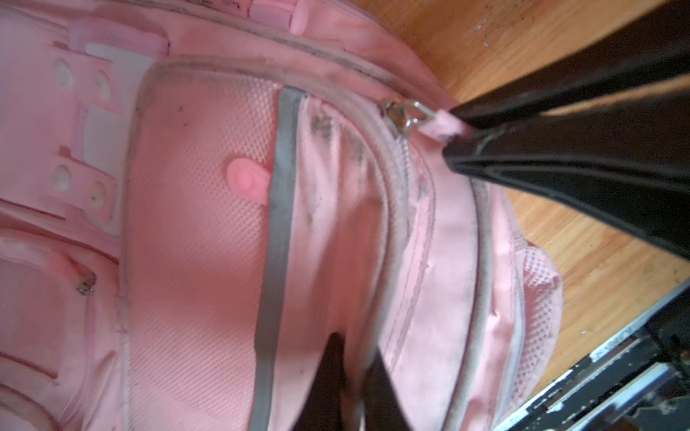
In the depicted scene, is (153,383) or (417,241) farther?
(153,383)

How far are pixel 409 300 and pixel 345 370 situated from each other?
0.038 meters

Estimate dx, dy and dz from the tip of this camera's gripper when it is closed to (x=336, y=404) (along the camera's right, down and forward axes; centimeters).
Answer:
(-0.3, -0.3, -3.1)

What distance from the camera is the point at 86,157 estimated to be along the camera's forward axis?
0.149m

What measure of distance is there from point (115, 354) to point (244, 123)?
153mm

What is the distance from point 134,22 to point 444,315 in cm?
21.2

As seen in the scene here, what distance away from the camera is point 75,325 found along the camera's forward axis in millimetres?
148

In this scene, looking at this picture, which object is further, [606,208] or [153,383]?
[153,383]

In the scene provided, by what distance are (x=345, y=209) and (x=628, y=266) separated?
0.950 feet

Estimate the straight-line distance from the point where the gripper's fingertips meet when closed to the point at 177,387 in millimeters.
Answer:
100

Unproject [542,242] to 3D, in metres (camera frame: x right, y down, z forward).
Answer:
(0.172, 0.029, 0.217)

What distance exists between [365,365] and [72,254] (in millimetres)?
204

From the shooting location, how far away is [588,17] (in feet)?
0.647

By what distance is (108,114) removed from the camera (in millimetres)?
141

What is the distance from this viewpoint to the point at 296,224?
93 mm

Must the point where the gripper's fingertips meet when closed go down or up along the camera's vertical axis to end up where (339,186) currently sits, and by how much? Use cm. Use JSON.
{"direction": "up", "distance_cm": 5.8}

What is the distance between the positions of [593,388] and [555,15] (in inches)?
12.58

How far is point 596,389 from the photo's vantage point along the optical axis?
0.233 m

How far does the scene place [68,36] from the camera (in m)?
0.138

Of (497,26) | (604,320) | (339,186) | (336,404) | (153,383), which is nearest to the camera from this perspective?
(336,404)

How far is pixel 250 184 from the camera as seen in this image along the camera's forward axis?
0.304 feet

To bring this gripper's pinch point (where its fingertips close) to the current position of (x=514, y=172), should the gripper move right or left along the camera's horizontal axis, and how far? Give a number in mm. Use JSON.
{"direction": "right", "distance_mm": 50}

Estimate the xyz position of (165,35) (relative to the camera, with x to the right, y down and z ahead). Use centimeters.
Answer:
(-9.8, -8.5, 12.8)

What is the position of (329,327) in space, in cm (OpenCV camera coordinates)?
(-0.8, 4.3, 9.3)

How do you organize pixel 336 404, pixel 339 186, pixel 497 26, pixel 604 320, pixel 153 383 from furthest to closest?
pixel 604 320, pixel 497 26, pixel 153 383, pixel 339 186, pixel 336 404

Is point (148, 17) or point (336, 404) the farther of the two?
point (148, 17)

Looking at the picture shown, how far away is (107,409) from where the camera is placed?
14.0 cm
